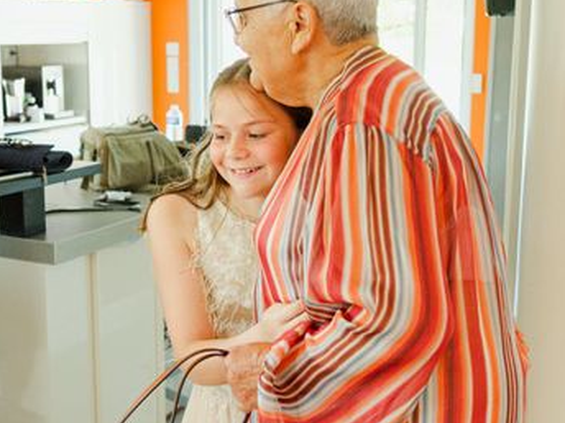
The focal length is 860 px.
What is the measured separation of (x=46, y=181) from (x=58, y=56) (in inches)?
184

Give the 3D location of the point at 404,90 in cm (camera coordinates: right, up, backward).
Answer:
(14, 14, -100)

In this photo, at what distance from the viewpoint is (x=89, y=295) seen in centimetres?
238

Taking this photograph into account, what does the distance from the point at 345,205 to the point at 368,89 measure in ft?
0.47

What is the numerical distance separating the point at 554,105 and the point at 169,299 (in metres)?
0.90

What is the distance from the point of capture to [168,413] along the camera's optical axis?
3011 millimetres

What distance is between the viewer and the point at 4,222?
2250 millimetres

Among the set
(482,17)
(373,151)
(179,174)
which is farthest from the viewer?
(482,17)

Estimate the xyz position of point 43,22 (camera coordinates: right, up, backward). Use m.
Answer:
(-1.69, 1.34, -5.97)

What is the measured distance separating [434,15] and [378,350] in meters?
5.57

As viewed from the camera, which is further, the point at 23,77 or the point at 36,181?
the point at 23,77

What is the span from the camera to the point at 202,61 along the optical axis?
22.9 feet

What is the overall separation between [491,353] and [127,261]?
1.61 metres

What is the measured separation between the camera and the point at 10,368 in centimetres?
231

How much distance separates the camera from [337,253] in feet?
3.14

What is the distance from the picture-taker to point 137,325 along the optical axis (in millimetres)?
2580

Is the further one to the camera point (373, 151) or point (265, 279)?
point (265, 279)

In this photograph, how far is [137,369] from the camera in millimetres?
2599

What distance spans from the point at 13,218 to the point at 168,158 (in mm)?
775

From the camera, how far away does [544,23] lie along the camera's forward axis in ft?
5.82

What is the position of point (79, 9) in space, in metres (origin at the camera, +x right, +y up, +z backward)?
(-1.51, 1.51, -6.30)

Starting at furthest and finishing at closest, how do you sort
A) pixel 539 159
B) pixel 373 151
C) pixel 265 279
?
pixel 539 159, pixel 265 279, pixel 373 151

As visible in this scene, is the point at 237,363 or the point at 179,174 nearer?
the point at 237,363
